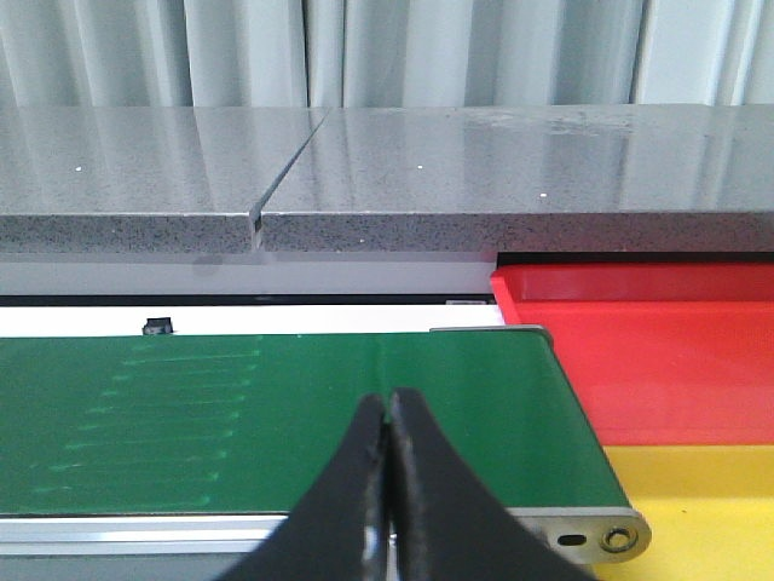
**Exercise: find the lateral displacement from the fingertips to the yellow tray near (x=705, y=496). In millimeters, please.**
Right 175 millimetres

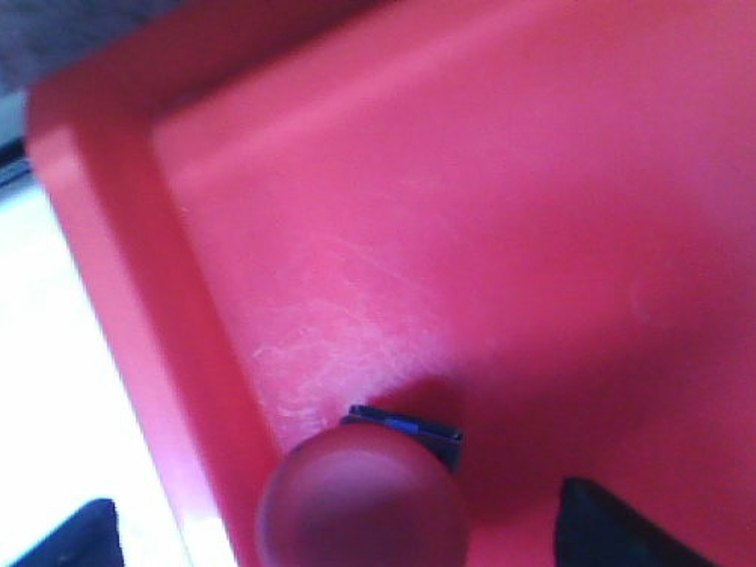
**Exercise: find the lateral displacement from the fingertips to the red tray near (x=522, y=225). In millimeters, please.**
Right 45 millimetres

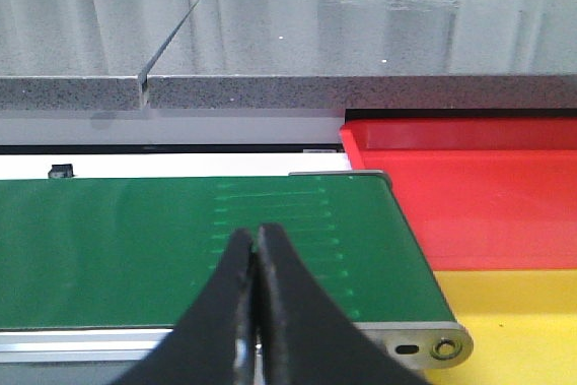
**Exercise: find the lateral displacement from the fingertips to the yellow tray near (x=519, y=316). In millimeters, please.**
Right 174 millimetres

